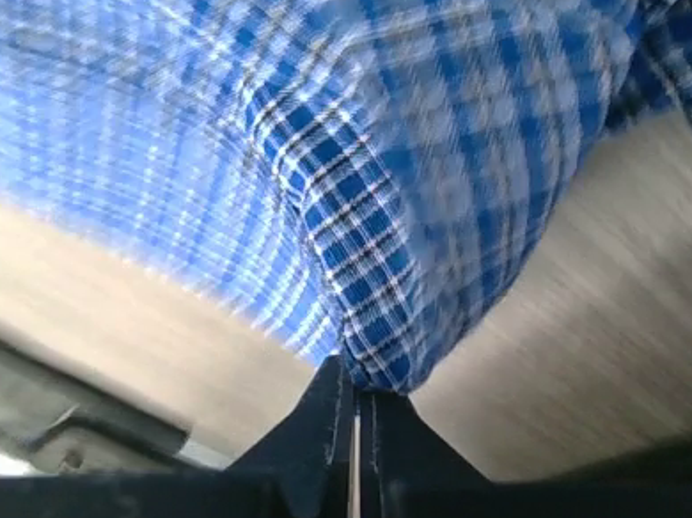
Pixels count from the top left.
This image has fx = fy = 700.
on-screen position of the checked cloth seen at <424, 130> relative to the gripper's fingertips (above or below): Above.
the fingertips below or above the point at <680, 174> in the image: Below.
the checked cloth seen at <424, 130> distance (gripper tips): 7 cm.
